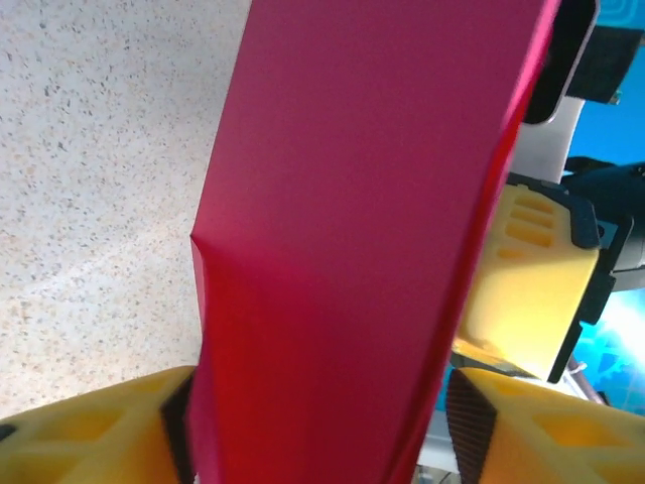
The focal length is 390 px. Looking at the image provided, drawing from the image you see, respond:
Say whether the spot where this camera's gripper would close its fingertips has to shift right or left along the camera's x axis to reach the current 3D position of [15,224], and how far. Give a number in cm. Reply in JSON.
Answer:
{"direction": "left", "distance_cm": 17.6}

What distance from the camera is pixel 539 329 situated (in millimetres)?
89

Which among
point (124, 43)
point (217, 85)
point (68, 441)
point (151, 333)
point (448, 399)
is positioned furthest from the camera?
point (217, 85)

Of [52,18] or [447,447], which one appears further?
[447,447]

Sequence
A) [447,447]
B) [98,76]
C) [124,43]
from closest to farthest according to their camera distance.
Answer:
[98,76]
[124,43]
[447,447]

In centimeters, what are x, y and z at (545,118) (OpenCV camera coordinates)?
(7.8, -4.3, 13.7)

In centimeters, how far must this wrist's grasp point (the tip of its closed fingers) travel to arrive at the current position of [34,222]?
22.7

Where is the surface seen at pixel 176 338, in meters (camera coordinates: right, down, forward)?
(-0.151, 0.100, 0.404)

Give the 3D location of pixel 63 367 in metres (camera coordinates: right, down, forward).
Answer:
(-0.175, 0.085, 0.263)

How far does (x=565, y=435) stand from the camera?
0.229 feet

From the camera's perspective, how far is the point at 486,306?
8.3 cm

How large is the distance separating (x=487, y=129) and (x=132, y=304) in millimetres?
331

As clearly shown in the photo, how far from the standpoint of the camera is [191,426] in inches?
3.26

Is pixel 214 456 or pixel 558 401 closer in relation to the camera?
pixel 558 401

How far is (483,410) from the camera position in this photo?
0.07 meters

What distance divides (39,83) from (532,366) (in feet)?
0.93

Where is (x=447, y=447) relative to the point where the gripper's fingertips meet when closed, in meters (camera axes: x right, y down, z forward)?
(0.128, 0.178, 0.309)

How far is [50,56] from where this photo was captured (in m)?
0.23

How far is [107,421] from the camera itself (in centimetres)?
7.0

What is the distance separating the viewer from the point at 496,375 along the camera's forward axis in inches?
3.24

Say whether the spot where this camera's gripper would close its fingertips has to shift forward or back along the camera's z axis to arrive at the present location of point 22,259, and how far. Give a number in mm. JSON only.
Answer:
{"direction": "forward", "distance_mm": 134}

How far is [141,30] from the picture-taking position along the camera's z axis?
310 mm

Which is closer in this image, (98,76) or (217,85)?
(98,76)

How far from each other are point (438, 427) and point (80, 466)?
1.381 feet

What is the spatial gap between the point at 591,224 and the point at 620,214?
0.12 m

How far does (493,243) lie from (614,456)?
0.143 feet

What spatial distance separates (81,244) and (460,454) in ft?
0.90
